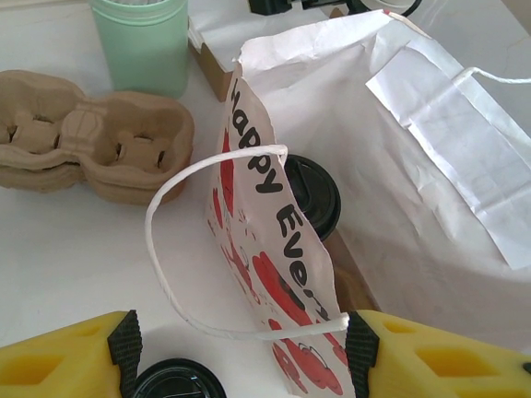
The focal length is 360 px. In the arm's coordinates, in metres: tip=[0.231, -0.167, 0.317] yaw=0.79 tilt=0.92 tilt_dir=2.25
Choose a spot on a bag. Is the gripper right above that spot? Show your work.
Bag: at (259, 223)
Going straight down, the gripper lands at: (198, 361)
Gap right in the image ≈ 0.023 m
Gap up in the image ≈ 0.064 m
Image right, in the arm's axes = (cos(yaw), sin(yaw)) = (cos(0.79), sin(0.79)) = (0.704, 0.710)
Image up, in the arm's axes = (-sin(yaw), cos(yaw)) = (-0.710, 0.704)
Move = gap right * image right + gap up * image up = 0.023 * (0.704, 0.710) + 0.064 * (-0.710, 0.704) = (-0.029, 0.061) m
Target = tip + move = (0.231, -0.167) + (-0.029, 0.061) = (0.202, -0.106) m
Distance to move = sqrt((-0.029)^2 + 0.061^2) = 0.068 m
Lined up (within 0.02 m)? 0.068 >= 0.02, so no
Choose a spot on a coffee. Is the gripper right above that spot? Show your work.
Coffee: at (314, 195)
Going straight down, the gripper lands at: (198, 361)
Gap right in the image ≈ 0.089 m
Gap up in the image ≈ 0.126 m
Image right, in the arm's axes = (cos(yaw), sin(yaw)) = (cos(0.79), sin(0.79)) = (0.704, 0.710)
Image up, in the arm's axes = (-sin(yaw), cos(yaw)) = (-0.710, 0.704)
Move = gap right * image right + gap up * image up = 0.089 * (0.704, 0.710) + 0.126 * (-0.710, 0.704) = (-0.027, 0.152) m
Target = tip + move = (0.231, -0.167) + (-0.027, 0.152) = (0.204, -0.015) m
Distance to move = sqrt((-0.027)^2 + 0.152^2) = 0.154 m
Lined up (within 0.02 m)? 0.154 >= 0.02, so no
